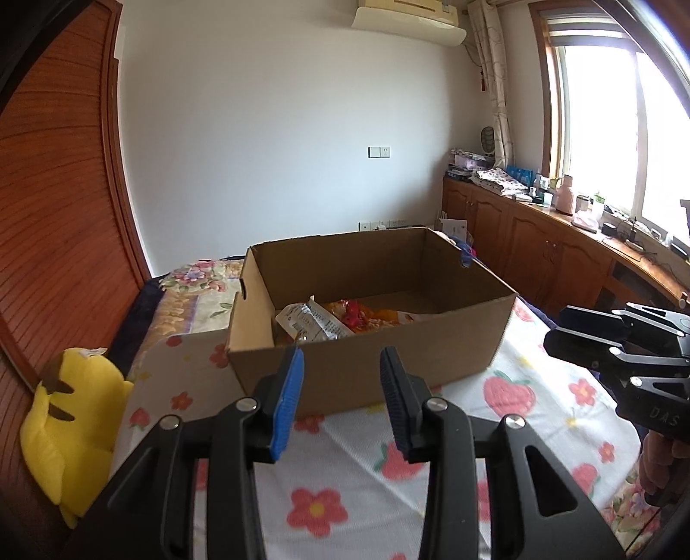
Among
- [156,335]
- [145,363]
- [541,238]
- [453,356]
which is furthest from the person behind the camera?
[541,238]

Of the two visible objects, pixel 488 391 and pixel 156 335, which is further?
pixel 156 335

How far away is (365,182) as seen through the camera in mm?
1878

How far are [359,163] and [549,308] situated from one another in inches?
62.81

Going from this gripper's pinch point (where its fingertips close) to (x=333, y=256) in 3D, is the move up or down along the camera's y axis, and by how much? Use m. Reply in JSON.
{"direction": "up", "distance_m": 0.083}

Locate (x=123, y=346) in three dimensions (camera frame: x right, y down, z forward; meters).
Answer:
(-0.675, 0.188, 0.591)

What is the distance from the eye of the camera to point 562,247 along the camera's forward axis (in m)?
1.016

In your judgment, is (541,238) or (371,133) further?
(371,133)

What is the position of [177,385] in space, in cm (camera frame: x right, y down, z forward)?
(-22.9, 13.8, 29.7)

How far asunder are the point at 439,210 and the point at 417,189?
0.977 ft

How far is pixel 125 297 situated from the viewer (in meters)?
0.737

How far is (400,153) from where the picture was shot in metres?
1.810

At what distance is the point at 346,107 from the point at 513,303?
1.831 meters

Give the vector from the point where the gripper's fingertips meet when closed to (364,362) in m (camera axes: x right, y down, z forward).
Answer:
(0.020, 0.034, 0.101)

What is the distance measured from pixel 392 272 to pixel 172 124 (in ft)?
6.145

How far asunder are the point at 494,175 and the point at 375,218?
987 mm

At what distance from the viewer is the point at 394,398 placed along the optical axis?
87mm

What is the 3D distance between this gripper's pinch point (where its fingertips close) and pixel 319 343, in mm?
80

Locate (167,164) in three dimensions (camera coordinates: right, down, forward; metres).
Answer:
(-1.251, -0.867, 1.434)

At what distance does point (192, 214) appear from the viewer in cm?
168.4

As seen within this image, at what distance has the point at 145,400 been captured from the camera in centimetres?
26.5

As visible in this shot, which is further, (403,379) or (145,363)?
(145,363)

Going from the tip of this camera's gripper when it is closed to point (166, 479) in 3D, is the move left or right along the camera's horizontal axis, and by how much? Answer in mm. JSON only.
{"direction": "left", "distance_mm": 44}

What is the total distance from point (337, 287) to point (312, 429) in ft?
0.821

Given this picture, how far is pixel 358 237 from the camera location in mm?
418

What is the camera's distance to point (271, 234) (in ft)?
6.329

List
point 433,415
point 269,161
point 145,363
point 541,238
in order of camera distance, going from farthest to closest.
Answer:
1. point 269,161
2. point 541,238
3. point 145,363
4. point 433,415
